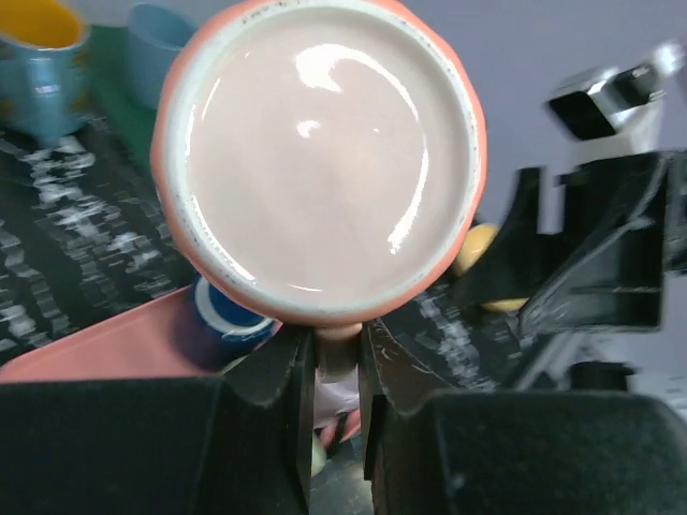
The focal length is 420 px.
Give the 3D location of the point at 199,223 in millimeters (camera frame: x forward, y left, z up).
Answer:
(89, 31, 8)

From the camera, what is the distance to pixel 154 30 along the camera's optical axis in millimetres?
498

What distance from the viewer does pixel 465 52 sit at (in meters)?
0.762

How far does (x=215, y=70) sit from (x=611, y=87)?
264 millimetres

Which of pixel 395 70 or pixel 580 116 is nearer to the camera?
pixel 395 70

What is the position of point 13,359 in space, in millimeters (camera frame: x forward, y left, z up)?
(328, 263, -78)

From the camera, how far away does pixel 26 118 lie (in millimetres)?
414

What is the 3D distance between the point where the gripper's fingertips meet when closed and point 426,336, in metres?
0.444

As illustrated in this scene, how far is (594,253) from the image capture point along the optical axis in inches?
8.91

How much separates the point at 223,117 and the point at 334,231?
3.3 cm

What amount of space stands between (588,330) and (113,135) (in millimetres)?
525

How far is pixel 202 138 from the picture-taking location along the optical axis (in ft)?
0.275

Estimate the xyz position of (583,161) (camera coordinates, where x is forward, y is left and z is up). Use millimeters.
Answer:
(291, -167, 70)

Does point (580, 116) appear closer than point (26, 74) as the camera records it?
Yes

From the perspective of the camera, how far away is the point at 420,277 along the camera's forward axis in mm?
103

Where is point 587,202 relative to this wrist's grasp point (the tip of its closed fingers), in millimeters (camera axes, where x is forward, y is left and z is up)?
(128, -164, 59)

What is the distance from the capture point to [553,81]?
68.3 cm

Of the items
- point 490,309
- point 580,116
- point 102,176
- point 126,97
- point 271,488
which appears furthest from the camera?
point 490,309

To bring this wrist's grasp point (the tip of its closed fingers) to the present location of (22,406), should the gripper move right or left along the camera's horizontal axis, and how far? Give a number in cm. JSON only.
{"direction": "left", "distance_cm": 2.3}

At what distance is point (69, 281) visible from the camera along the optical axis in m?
0.390

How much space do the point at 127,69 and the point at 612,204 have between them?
20.77 inches

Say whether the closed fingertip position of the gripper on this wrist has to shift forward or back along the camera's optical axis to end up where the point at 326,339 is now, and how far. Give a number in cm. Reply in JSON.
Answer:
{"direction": "back", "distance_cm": 3.3}

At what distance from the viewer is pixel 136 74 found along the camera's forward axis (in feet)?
1.614

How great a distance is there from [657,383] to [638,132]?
1.129 ft

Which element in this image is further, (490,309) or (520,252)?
(490,309)

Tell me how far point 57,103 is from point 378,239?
0.442 metres

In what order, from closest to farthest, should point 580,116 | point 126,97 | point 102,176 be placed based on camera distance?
point 580,116
point 102,176
point 126,97
